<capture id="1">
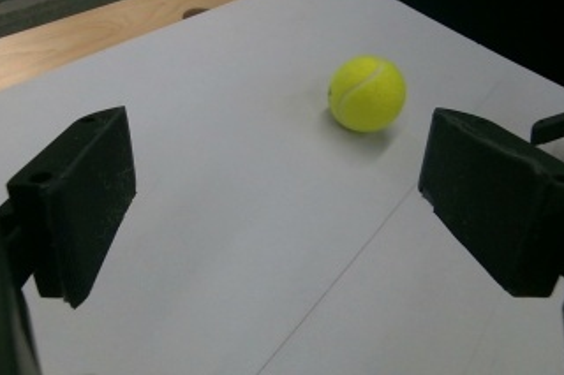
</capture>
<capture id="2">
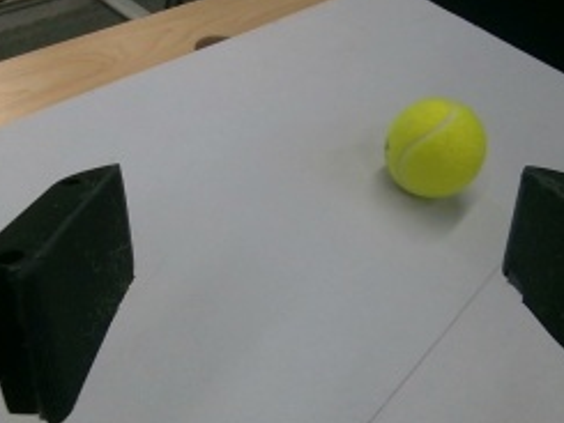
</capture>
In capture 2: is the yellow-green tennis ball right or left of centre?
Right

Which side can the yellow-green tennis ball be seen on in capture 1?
Right

